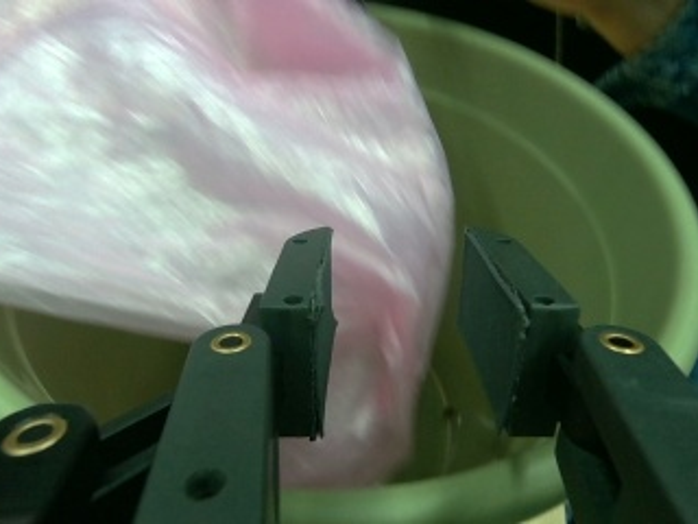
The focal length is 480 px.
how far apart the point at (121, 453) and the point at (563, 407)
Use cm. About 6.5 cm
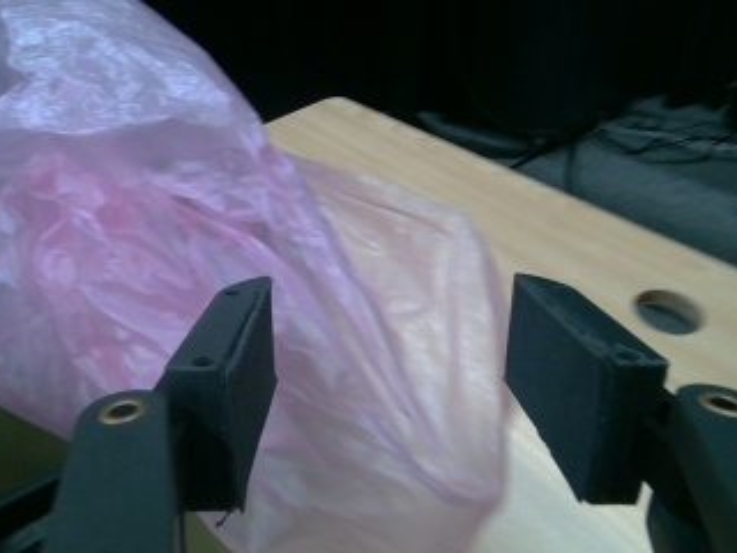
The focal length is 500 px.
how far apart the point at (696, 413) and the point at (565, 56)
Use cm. About 172.0 cm
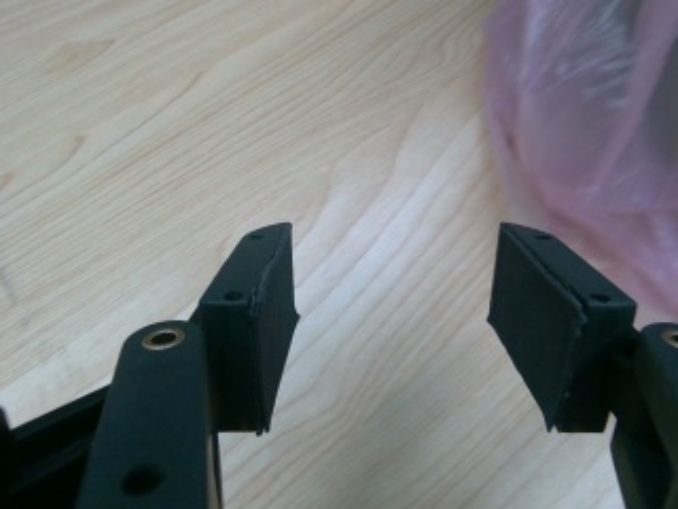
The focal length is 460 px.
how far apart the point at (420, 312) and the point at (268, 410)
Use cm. About 8.2 cm
